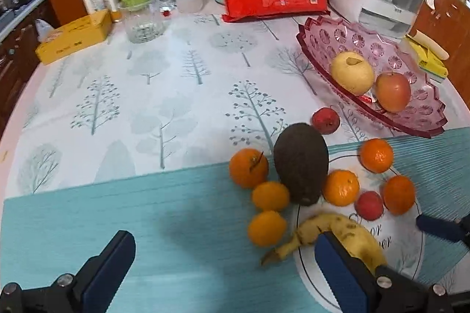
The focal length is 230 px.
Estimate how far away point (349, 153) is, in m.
0.258
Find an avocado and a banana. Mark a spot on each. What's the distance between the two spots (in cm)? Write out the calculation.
Avocado: pixel (301, 156), depth ≈ 19.9 cm
Banana: pixel (352, 236), depth ≈ 18.3 cm
Difference across the image ≈ 9.1 cm
Depth difference = 19.9 - 18.3 = 1.6 cm
Distance = sqrt(difference across the image^2 + depth difference^2) = sqrt(9.1^2 + 1.6^2) = 9.2 cm
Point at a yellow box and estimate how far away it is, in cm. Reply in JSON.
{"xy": [89, 30], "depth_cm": 35.7}
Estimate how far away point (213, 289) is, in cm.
19.2
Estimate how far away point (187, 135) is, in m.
0.269
